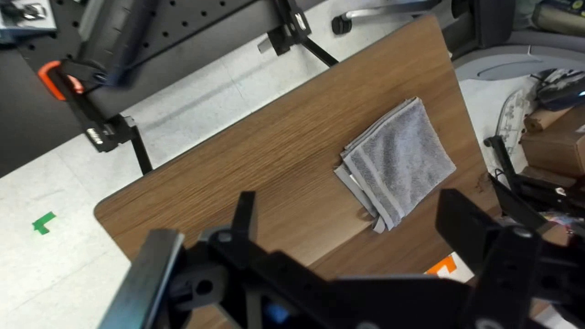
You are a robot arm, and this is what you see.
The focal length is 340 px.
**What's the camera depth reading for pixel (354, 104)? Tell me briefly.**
The estimated depth of pixel (354, 104) from the camera is 61.3 cm.

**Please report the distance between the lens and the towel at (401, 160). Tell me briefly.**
The camera is separated from the towel at (401, 160) by 61.6 cm.

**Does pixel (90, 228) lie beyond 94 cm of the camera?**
yes

